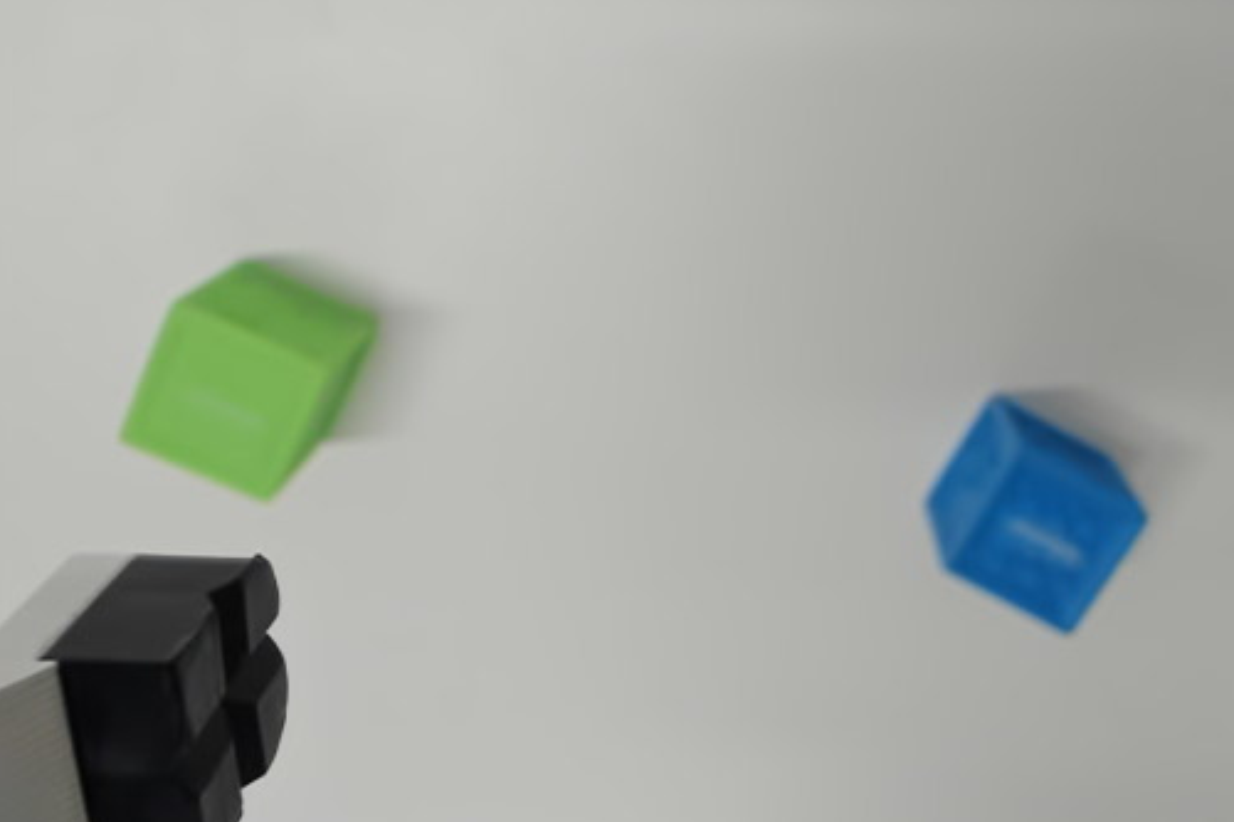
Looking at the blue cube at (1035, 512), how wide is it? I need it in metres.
0.072 metres
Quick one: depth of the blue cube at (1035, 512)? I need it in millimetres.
434 millimetres
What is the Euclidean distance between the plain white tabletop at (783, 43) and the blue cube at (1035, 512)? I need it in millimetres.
187 millimetres
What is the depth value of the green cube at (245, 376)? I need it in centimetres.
41.0 centimetres
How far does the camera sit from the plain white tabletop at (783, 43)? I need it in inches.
17.4 inches
